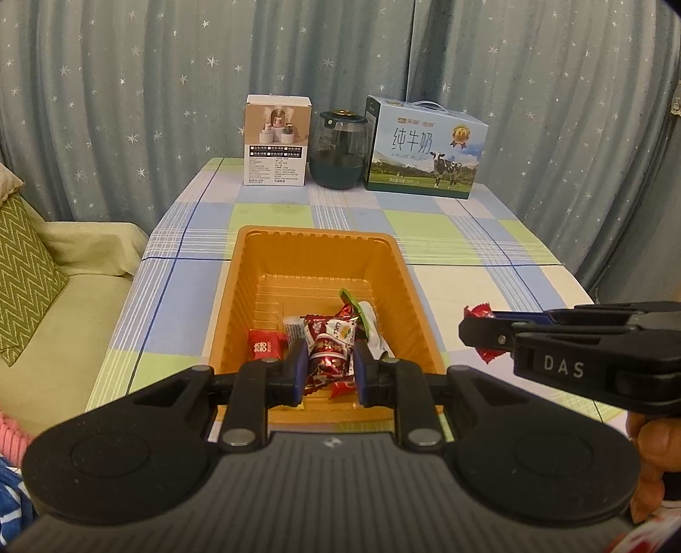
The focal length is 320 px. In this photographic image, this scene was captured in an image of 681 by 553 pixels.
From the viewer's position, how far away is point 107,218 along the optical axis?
91.9 centimetres

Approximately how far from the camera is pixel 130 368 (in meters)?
0.293

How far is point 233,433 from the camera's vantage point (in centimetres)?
6.1

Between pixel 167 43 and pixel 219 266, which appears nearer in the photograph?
pixel 219 266

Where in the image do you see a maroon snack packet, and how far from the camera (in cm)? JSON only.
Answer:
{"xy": [328, 345], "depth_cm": 15.4}

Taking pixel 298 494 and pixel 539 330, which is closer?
pixel 298 494

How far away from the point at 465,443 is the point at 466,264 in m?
0.519

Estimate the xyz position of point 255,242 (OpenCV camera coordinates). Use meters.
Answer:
(-0.104, -0.036, 0.418)

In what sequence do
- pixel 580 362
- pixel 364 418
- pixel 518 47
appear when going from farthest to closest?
pixel 518 47 → pixel 364 418 → pixel 580 362

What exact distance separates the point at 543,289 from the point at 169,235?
0.675 meters

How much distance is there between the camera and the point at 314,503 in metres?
0.043

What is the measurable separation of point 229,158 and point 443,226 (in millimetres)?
563

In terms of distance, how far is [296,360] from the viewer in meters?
0.114

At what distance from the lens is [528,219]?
114.6 centimetres

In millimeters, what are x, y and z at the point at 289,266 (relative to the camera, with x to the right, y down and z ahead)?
(-60, -4, 442)

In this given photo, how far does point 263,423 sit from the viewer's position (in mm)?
66

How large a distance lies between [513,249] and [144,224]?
1.066m

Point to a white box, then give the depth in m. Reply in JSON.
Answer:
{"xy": [277, 141], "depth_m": 0.611}

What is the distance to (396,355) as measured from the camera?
34.9cm
